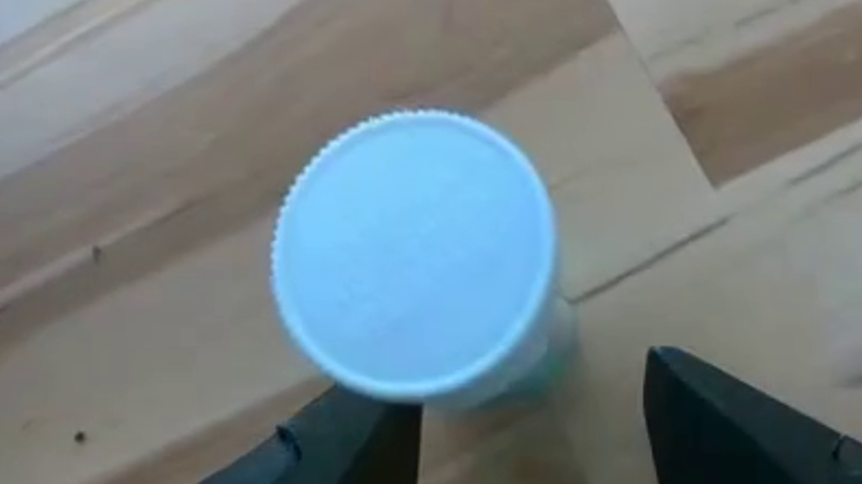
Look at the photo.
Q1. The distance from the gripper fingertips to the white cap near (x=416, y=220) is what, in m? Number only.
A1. 0.05

